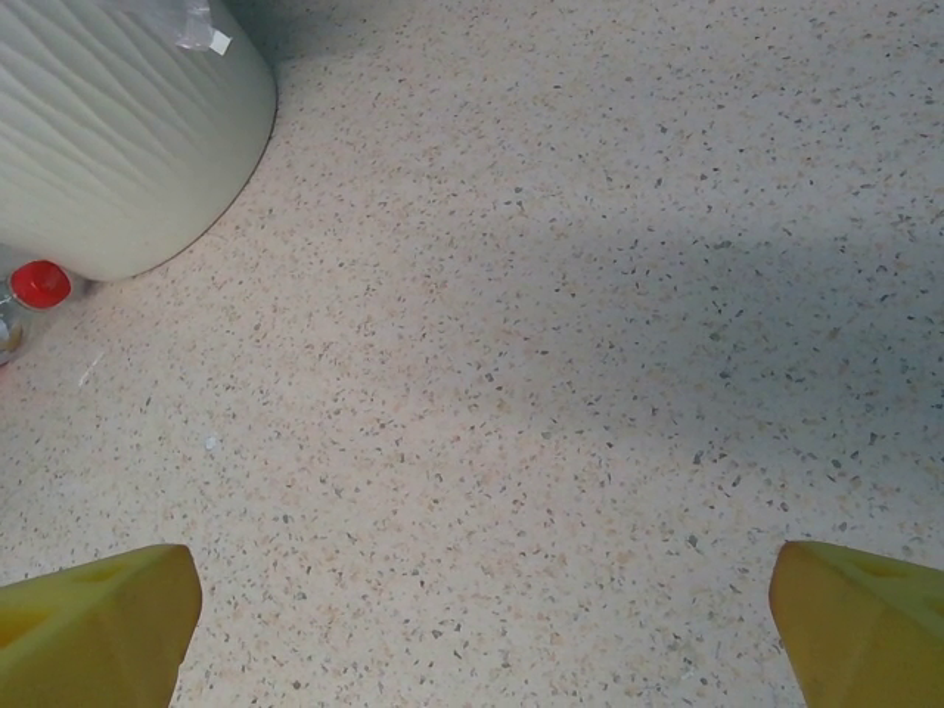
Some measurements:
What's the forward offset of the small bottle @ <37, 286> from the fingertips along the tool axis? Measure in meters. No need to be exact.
The small bottle @ <37, 286>: 0.29 meters.
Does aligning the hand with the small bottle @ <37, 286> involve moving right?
no
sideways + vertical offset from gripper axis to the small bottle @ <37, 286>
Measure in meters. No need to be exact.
Move 0.29 meters to the left and 0.05 meters down.
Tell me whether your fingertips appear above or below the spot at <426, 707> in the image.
The fingertips appear above the spot at <426, 707> in the image.
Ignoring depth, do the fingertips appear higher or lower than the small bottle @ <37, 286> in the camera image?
The fingertips are lower in the camera image.
